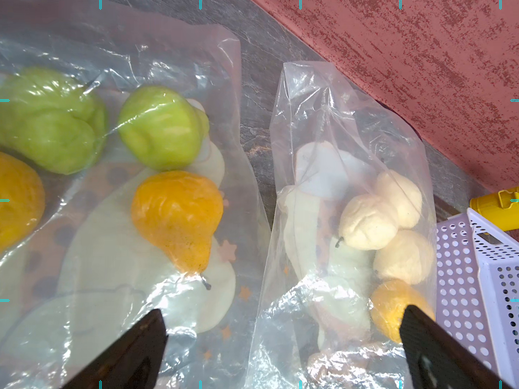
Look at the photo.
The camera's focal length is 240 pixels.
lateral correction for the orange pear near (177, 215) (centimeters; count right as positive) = -8.5
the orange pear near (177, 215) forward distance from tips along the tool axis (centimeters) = 9.8
